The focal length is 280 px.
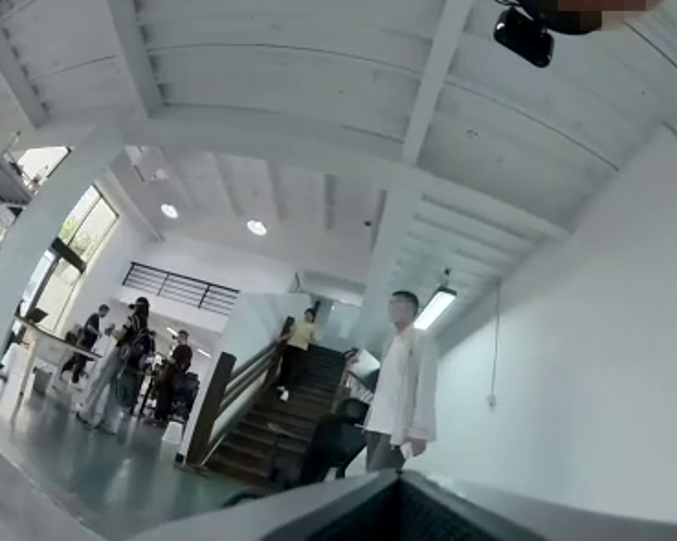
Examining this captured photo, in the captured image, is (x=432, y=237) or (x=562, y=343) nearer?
(x=562, y=343)

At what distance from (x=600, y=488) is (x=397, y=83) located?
7.643 feet

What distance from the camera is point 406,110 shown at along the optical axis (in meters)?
1.588

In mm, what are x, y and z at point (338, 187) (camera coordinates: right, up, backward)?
(-25, 1552, -5342)

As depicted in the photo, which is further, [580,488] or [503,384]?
[503,384]

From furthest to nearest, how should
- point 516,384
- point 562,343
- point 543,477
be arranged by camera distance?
point 516,384 → point 562,343 → point 543,477

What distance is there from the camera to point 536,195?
1.621m

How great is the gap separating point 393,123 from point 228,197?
5.352 metres

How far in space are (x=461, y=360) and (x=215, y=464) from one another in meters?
2.980

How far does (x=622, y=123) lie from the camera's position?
3.327ft

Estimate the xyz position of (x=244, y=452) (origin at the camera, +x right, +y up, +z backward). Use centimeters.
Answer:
(-118.6, -202.0, -279.3)

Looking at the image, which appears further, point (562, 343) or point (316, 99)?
point (316, 99)

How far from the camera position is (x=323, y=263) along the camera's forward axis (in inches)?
278.14

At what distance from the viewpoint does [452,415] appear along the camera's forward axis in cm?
254.6

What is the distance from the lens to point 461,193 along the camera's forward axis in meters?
1.672

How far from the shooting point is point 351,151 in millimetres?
1681

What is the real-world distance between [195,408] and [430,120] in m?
3.185

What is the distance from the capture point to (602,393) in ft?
2.794

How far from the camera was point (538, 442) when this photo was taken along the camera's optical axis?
114.9 cm

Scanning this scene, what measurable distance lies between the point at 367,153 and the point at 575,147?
1246 millimetres

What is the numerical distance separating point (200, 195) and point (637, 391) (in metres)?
7.590

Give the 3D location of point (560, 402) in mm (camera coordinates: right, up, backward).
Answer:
(1241, -708, -1116)

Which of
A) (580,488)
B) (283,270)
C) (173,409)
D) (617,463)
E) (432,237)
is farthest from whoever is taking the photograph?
(283,270)
